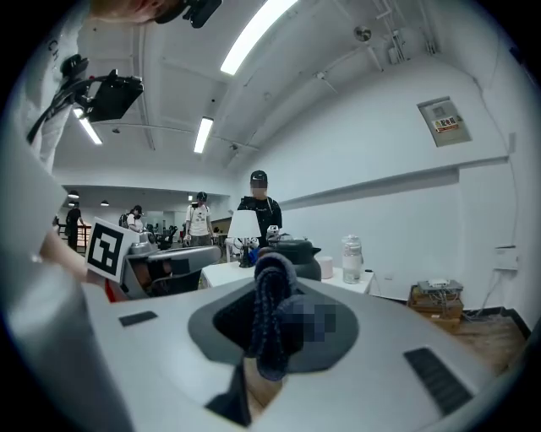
Looking at this photo, what's the depth of the spot at pixel column 321, row 224?
a: 1.93 m
b: 0.90 m
c: 4.12 m
Answer: a
Looking at this photo, what's the depth of the spot at pixel column 360, row 213?
a: 1.46 m
b: 2.22 m
Answer: a
Looking at this photo, what's the depth of the spot at pixel column 322, row 198?
a: 1.14 m
b: 1.91 m
Answer: b
Looking at this photo, what's the depth of the spot at pixel column 203, row 161?
a: 3.62 m
b: 1.96 m
Answer: a
Looking at this photo, what's the depth of the spot at pixel column 287, row 237?
a: 1.19 m
b: 0.30 m
c: 0.59 m
d: 2.39 m
Answer: d
Looking at this photo, what's the depth of the spot at pixel column 215, row 124?
a: 4.21 m
b: 1.41 m
c: 2.43 m
d: 7.27 m
Answer: c
How far is it from the spot at pixel column 322, row 198 over to the spot at pixel column 287, row 237?
a: 0.64 m
b: 0.97 m
Answer: b
